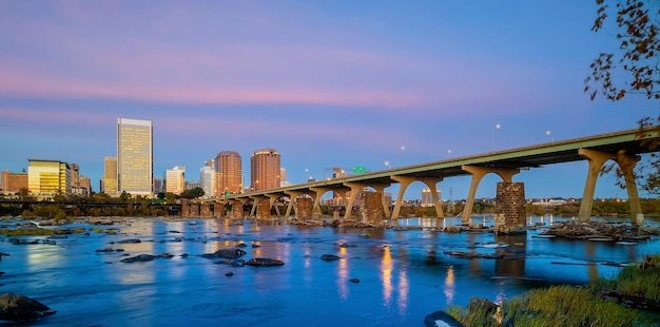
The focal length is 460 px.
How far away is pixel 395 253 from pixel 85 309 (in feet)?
89.2

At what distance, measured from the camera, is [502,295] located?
21422 mm

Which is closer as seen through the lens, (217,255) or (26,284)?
(26,284)

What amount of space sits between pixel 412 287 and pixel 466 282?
335cm

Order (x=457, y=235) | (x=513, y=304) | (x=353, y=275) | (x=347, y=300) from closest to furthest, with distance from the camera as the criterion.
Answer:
(x=513, y=304) → (x=347, y=300) → (x=353, y=275) → (x=457, y=235)

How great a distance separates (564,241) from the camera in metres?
53.2

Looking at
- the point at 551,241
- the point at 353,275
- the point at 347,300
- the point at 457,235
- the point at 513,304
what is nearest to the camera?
the point at 513,304

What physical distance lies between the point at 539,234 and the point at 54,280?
180 feet

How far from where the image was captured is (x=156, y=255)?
38594 mm

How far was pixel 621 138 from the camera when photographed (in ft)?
164

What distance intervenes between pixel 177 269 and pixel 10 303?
14116 mm

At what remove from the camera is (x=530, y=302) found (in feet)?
54.5

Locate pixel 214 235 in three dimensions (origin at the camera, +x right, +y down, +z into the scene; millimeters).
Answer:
(-17013, 10643, 67938)

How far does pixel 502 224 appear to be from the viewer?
206 ft

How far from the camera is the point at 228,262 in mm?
34281

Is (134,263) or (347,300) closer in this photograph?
(347,300)

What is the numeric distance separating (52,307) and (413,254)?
92.1 feet

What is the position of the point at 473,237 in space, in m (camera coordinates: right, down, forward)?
(18.36, 9.48, 58.81)

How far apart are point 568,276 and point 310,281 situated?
15.2 meters

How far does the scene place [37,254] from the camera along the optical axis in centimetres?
3969

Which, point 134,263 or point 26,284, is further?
point 134,263

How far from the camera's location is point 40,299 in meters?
21.7

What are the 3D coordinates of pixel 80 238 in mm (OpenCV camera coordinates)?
(-31641, 9566, 58500)
